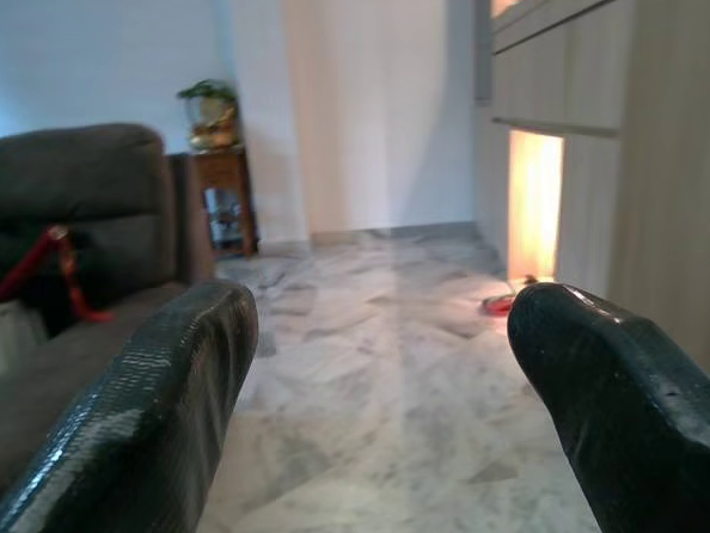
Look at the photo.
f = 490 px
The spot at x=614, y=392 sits 6.9 cm from the camera.
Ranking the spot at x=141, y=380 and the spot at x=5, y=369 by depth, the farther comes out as the spot at x=5, y=369.
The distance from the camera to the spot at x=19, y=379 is 86.1 cm.
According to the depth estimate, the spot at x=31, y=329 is 93.6 cm from the camera.
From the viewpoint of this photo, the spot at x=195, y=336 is 7.1 cm away.
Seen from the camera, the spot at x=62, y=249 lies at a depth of 84.2 cm.
